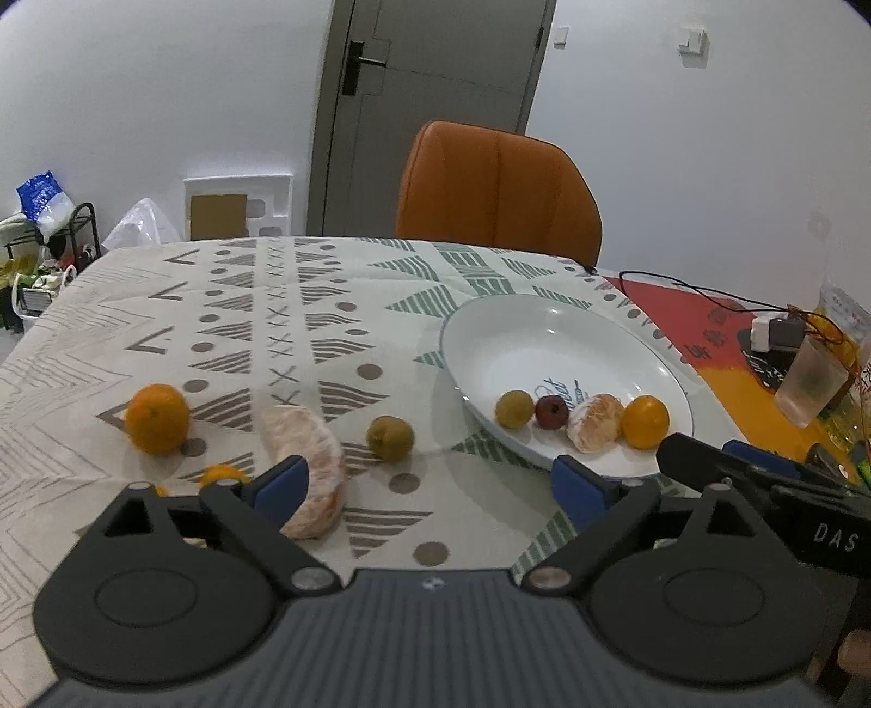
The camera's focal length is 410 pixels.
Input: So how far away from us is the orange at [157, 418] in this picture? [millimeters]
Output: 191 millimetres
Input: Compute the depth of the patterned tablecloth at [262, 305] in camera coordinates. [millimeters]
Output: 348 millimetres
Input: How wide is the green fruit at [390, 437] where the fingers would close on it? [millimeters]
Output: 28 millimetres
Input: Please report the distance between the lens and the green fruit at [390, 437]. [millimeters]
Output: 233 millimetres
